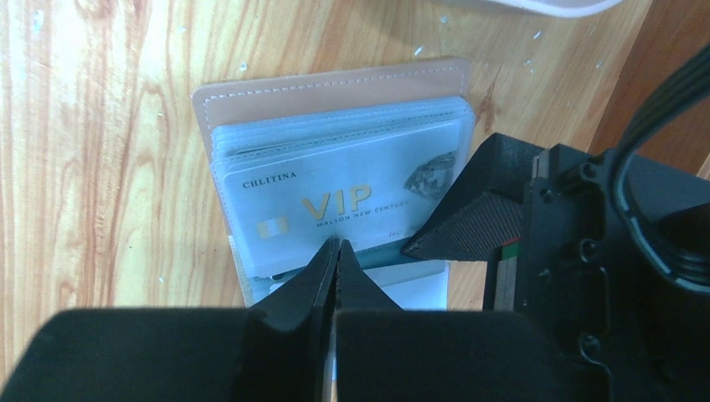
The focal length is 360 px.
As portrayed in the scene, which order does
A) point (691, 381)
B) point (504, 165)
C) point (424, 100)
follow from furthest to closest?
point (424, 100) → point (504, 165) → point (691, 381)

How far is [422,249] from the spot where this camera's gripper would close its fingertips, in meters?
0.04

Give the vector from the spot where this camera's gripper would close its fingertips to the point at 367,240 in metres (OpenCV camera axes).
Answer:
(0.013, -0.002, 0.006)

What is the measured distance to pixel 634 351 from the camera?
7.3 centimetres

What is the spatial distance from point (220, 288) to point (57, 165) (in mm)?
76

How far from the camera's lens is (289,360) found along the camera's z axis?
4.8cm

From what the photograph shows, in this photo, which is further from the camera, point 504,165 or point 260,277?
point 260,277

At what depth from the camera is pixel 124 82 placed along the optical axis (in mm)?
114

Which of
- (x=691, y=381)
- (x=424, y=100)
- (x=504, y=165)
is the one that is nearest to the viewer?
(x=691, y=381)

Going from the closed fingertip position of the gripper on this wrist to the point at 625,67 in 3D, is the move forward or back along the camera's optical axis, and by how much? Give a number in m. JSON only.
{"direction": "forward", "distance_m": 0.021}

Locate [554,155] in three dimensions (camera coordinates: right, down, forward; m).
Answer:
(0.054, -0.012, 0.096)

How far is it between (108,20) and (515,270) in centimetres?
13.4

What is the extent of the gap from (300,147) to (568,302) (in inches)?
3.49

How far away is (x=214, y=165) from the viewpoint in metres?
0.12

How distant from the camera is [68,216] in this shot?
0.414 feet

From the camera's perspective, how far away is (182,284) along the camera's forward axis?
5.95 inches

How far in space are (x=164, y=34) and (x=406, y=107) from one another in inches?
3.30

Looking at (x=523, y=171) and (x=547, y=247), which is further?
(x=523, y=171)

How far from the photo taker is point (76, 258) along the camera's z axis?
0.13m

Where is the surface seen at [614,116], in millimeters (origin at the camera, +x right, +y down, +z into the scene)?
(129, -40, 174)

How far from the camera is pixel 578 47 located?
15.8 cm

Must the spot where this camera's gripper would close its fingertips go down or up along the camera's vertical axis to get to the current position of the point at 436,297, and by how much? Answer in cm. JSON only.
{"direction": "down", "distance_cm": 3.0}

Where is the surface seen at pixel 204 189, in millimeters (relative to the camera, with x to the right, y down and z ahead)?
(-56, -4, 137)

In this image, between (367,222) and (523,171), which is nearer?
(523,171)

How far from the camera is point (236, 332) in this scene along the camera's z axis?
0.03m

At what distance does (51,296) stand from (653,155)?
0.841 ft

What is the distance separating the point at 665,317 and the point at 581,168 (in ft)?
0.12
